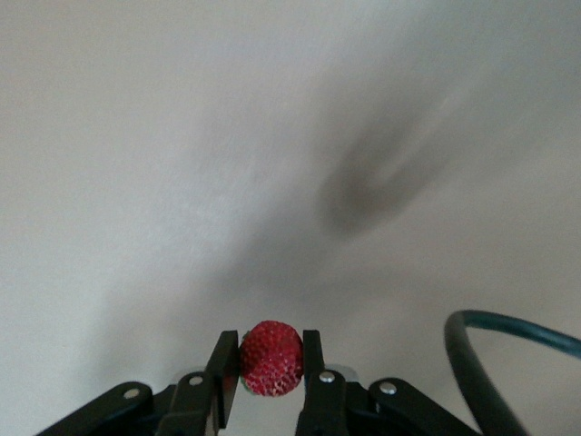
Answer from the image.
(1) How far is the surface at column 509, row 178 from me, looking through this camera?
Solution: 19.8 centimetres
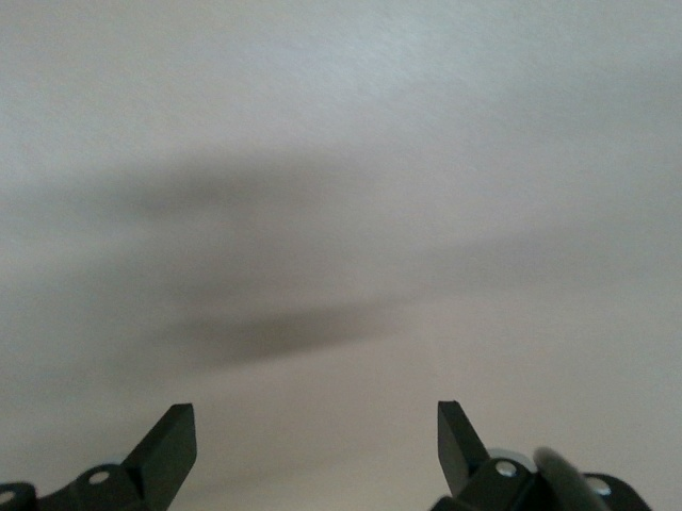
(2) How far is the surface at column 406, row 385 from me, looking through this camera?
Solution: 28.7 centimetres
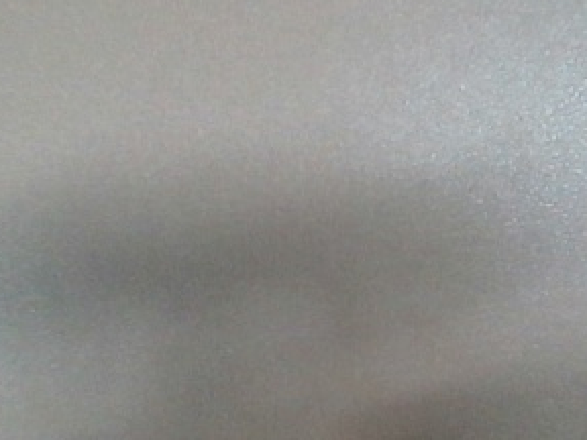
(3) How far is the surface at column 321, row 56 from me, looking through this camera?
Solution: 16.8 centimetres
